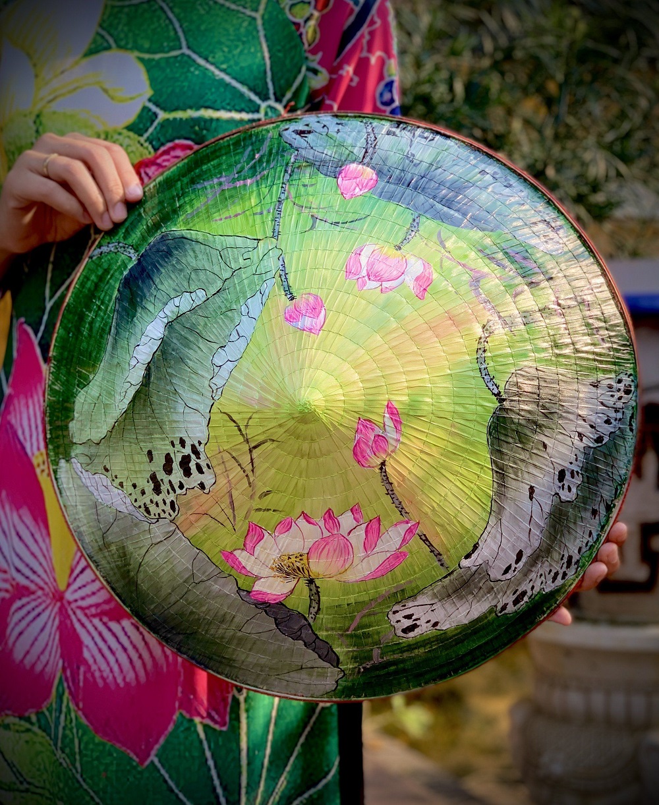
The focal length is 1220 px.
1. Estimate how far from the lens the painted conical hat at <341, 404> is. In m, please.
0.828 metres.
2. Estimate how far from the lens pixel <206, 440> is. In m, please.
0.834 metres.
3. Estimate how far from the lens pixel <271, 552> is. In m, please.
0.834 metres.
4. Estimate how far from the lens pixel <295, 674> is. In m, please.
0.857 metres.
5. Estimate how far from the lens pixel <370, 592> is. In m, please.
0.837 metres.
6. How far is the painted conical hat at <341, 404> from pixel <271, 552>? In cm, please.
11.1 centimetres.
